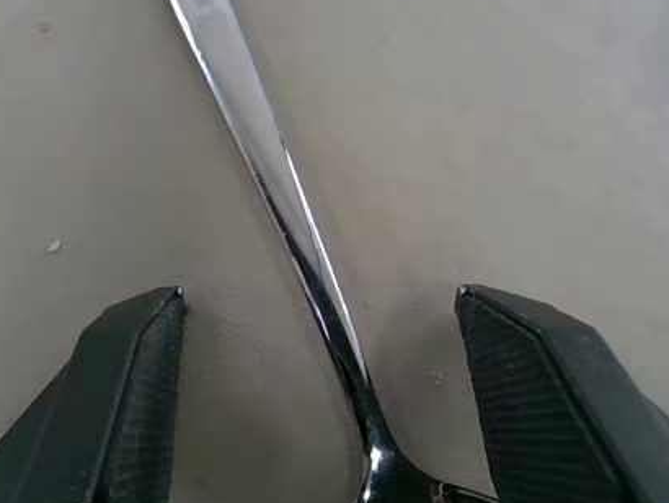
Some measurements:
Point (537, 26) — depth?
roughly 12.8 cm

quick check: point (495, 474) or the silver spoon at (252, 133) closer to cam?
point (495, 474)

